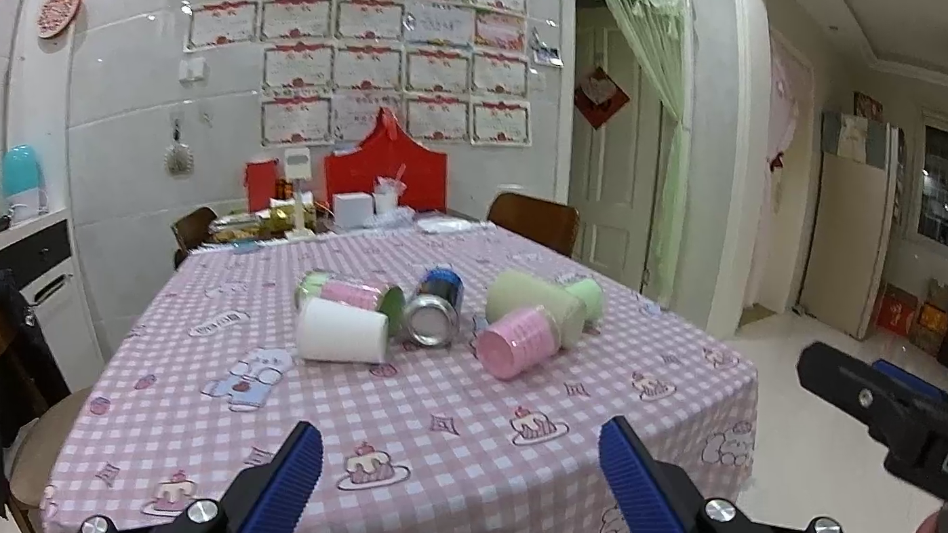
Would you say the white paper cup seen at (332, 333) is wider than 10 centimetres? no
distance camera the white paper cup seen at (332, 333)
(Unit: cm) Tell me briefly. Roughly 41.2 centimetres.
